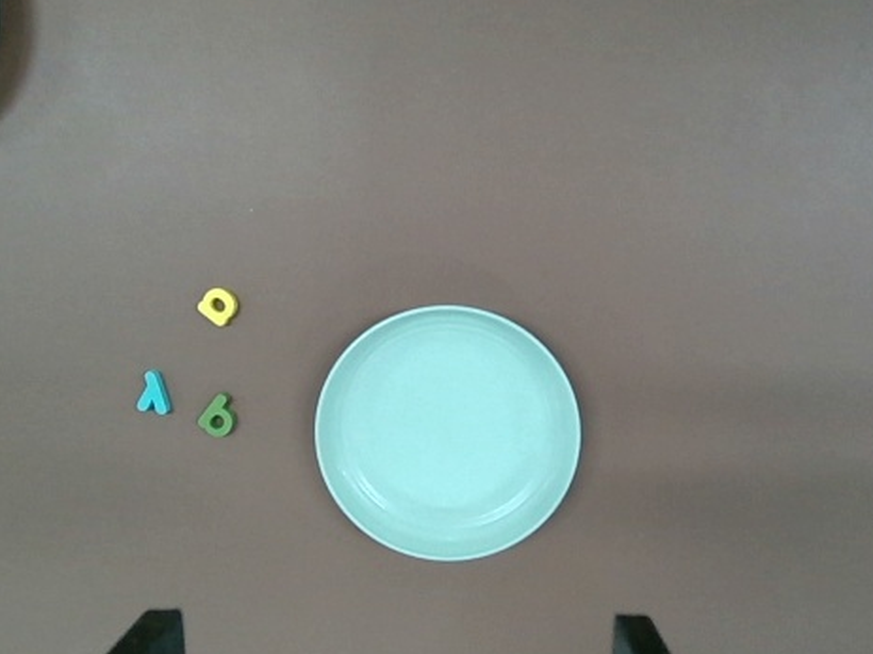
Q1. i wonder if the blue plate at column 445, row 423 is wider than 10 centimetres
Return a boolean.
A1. True

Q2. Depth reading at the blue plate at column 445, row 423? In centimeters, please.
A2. 56.6

